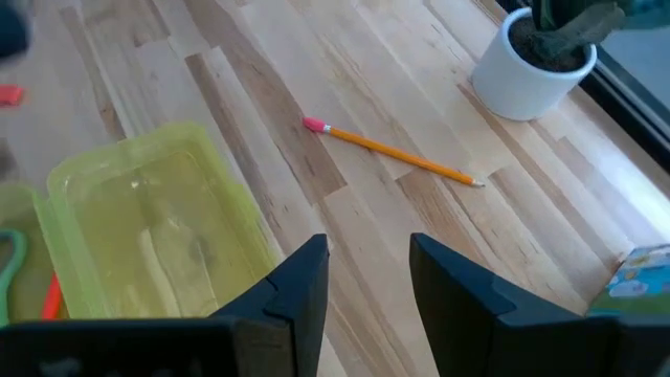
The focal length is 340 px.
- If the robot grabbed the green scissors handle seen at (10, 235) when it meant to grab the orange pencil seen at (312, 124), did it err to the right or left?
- Left
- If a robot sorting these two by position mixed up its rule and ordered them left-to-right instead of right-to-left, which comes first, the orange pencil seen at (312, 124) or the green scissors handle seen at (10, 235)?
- The green scissors handle
